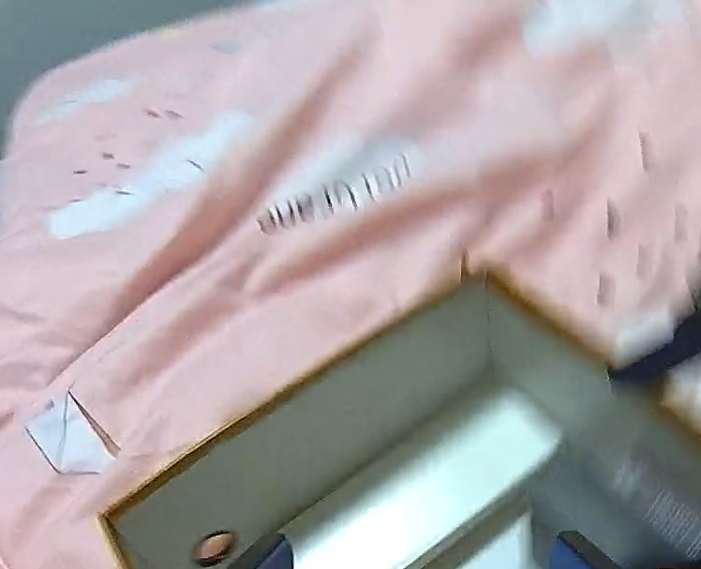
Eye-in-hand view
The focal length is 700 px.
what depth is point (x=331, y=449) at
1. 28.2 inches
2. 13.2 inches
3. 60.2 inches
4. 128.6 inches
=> 2
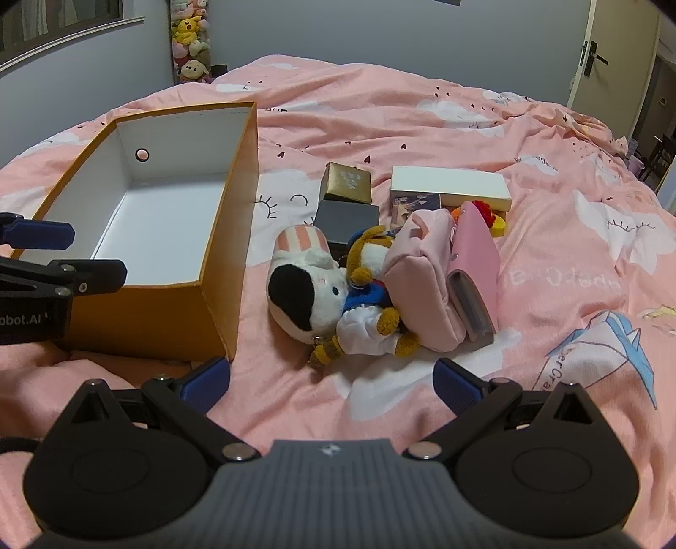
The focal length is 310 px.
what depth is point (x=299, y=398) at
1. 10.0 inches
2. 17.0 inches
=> 1
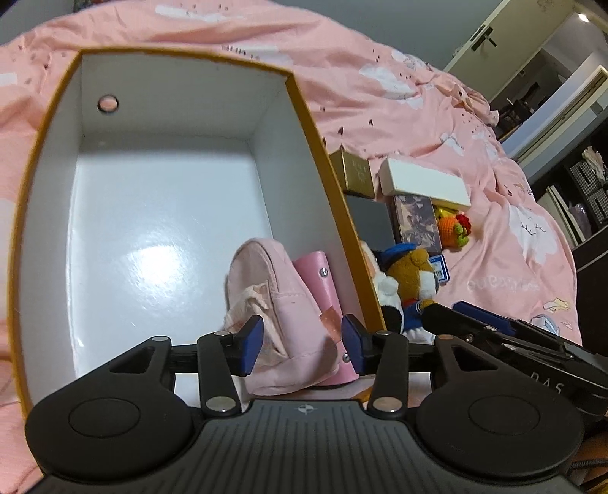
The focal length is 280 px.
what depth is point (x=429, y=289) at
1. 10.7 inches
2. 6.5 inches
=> 1
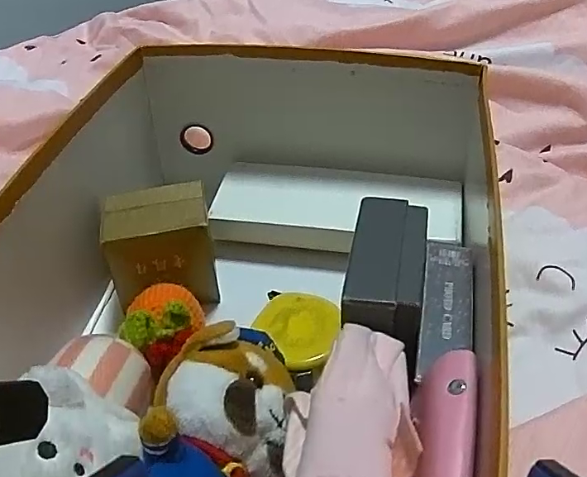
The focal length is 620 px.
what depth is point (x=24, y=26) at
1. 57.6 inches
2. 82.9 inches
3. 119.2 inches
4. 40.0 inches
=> 1
